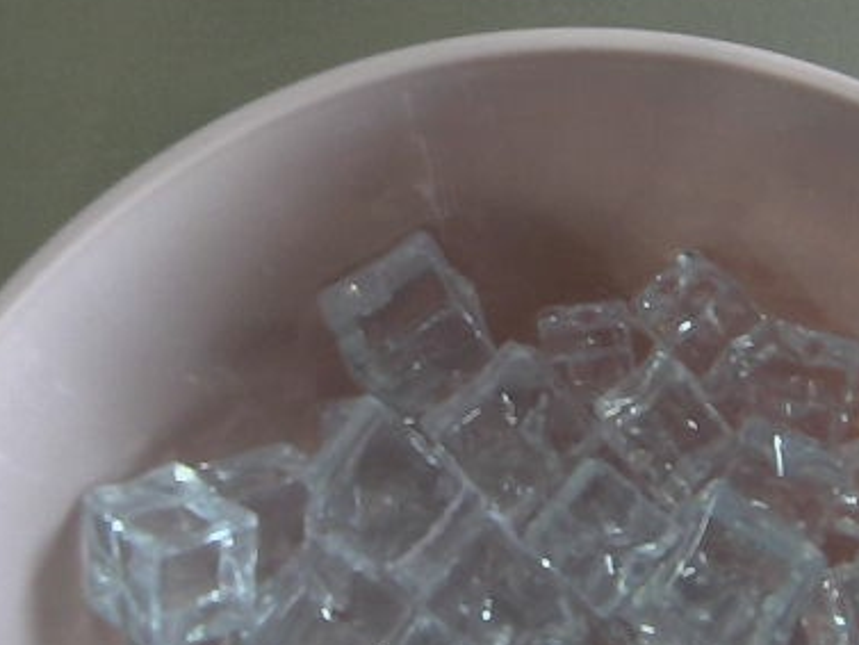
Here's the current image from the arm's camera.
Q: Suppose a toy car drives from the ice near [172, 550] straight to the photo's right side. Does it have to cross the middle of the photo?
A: yes
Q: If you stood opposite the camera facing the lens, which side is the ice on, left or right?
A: right
